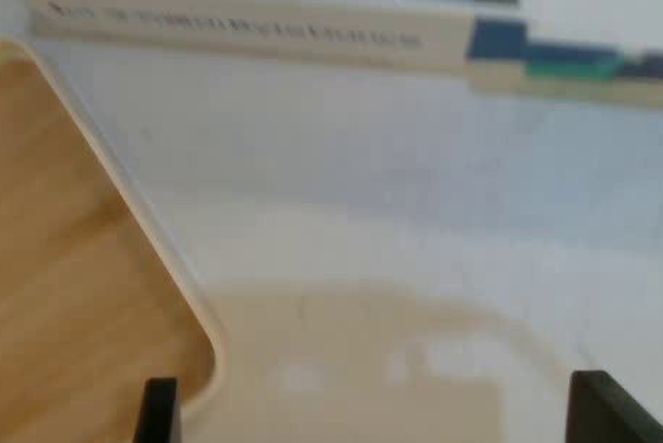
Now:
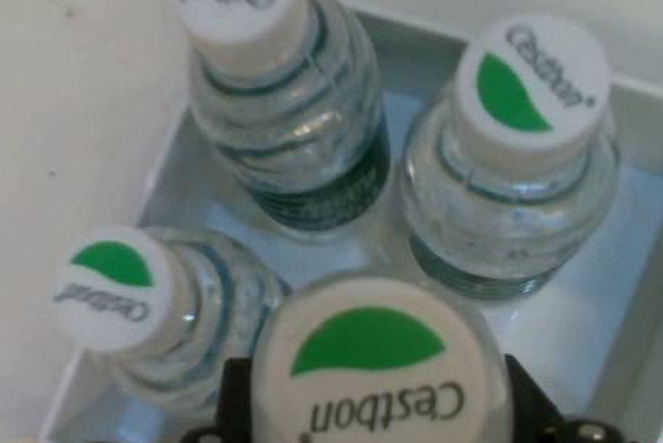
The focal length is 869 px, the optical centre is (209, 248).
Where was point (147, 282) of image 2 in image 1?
out of view
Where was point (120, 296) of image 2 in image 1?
out of view
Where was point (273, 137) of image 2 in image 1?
out of view
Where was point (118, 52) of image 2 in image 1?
out of view
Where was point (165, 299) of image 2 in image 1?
out of view
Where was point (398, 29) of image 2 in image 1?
out of view
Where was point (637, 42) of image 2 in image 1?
out of view
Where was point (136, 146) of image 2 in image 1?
out of view
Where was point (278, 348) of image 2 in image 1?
out of view
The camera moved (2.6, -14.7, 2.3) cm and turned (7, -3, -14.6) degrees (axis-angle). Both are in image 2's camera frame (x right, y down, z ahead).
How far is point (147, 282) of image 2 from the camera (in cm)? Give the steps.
Match in image 1: out of view, so can't triangulate
Estimated depth ≈ 21.2 cm
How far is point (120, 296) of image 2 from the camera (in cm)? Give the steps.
Match in image 1: out of view, so can't triangulate
Estimated depth ≈ 21.2 cm
